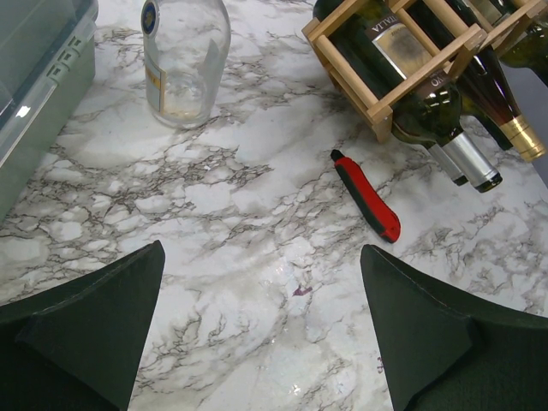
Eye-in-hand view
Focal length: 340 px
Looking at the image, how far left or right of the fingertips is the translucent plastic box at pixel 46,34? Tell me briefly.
197 millimeters to the left, approximately.
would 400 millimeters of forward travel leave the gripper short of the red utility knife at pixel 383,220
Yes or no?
no
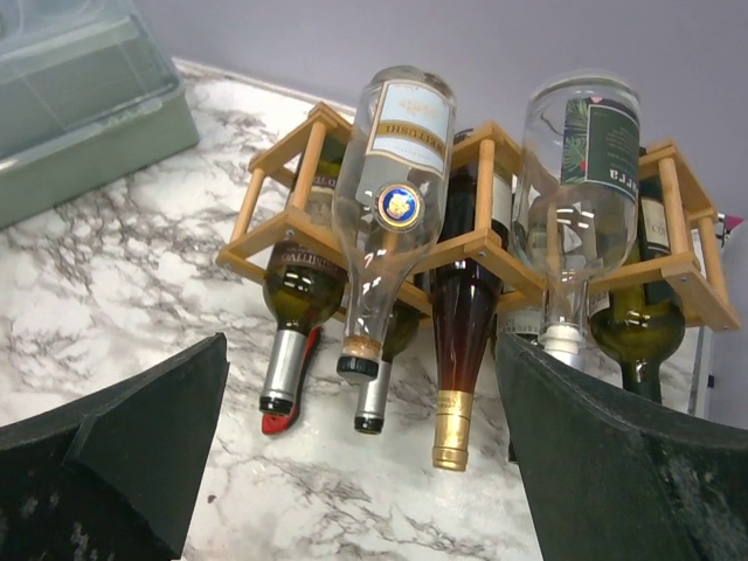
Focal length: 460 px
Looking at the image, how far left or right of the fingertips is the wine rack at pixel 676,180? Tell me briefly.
248 millimeters to the right, approximately.
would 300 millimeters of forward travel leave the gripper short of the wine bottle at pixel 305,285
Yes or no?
no
